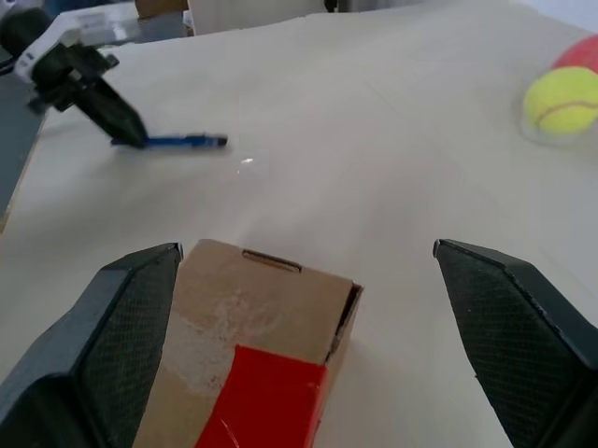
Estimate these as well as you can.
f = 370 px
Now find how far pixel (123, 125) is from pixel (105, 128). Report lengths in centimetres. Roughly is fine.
~2 cm
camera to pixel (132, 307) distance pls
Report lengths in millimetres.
~71 mm
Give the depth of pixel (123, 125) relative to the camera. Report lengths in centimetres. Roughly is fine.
~35 cm
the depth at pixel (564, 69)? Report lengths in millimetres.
~347 mm
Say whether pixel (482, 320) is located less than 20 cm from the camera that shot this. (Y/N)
Y
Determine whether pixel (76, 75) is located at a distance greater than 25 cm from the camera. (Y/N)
Y
